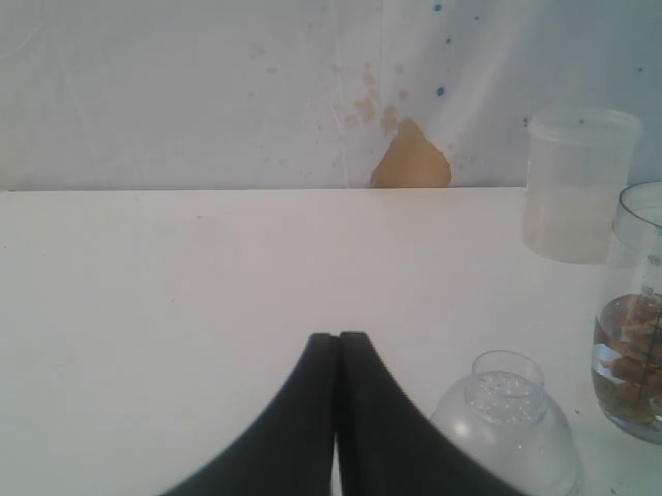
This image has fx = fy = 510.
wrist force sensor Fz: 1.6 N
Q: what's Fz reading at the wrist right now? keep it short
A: 1.6 N
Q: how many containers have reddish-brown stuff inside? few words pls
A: just one
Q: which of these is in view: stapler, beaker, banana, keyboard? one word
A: beaker
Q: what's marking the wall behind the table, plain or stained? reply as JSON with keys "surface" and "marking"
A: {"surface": "wall", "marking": "stained"}
Q: What's the camera's distance to the frosted plastic cup at (573, 180)?
A: About 19.0 inches.
Q: I'd like the distance from the camera to the spot at pixel (553, 464).
A: About 11.0 inches.
Q: How much larger is the depth of the spot at pixel (110, 109) than that of the spot at pixel (512, 404)?
A: About 16.1 inches.
